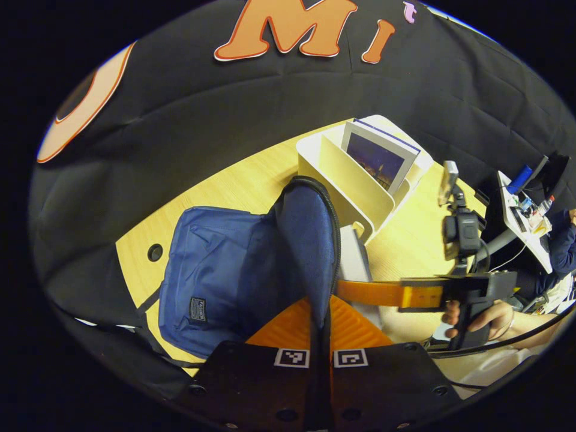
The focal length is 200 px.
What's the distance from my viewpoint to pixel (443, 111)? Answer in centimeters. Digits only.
63.0

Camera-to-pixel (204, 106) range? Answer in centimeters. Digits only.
33.7

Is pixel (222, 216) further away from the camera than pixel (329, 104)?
No

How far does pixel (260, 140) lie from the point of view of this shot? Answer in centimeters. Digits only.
58.0

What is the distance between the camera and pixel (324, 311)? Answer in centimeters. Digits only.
10.3

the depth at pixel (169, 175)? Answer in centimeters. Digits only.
43.6

